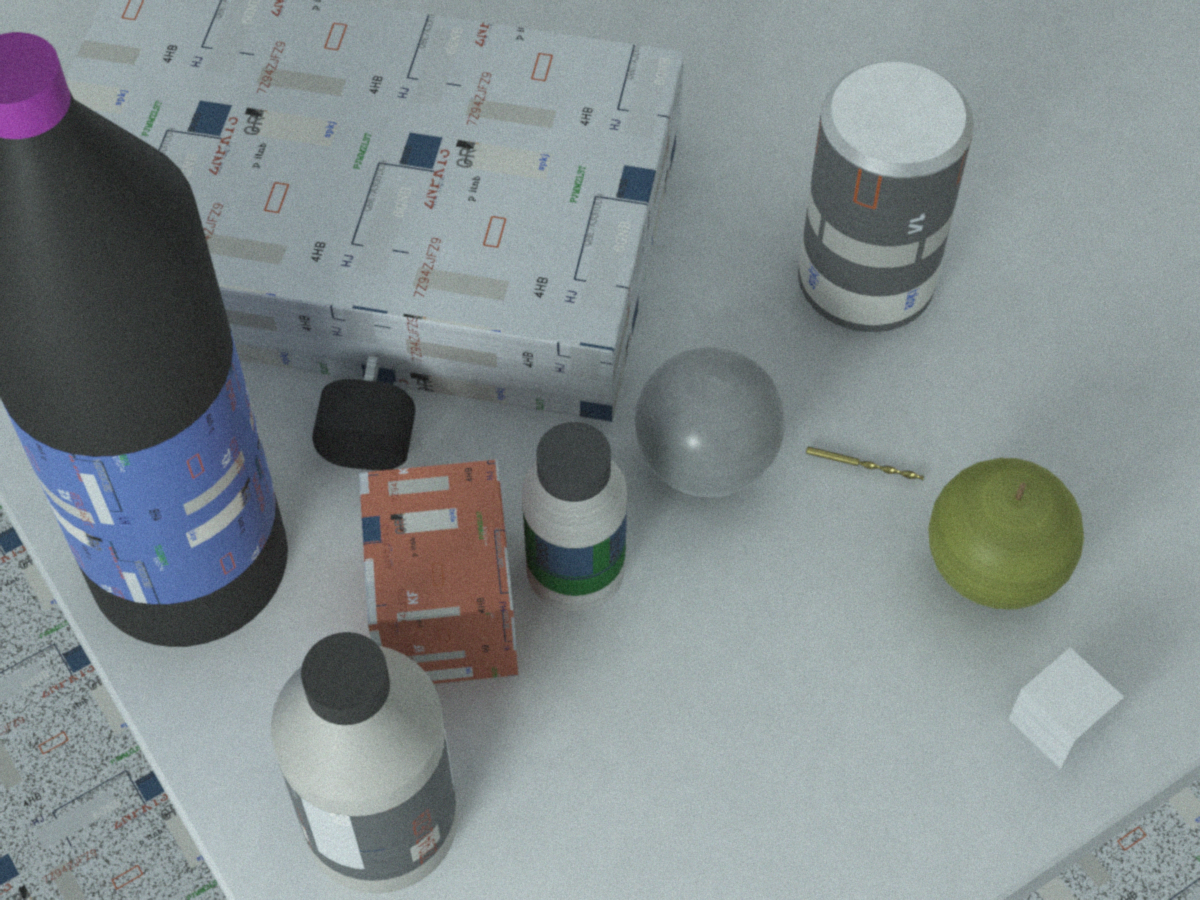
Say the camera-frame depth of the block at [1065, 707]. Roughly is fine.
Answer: 31 inches
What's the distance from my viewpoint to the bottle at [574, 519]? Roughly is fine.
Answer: 31 inches
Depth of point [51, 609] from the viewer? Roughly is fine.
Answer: 73 inches
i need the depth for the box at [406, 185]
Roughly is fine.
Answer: 36 inches
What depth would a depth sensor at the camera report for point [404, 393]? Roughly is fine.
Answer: 34 inches
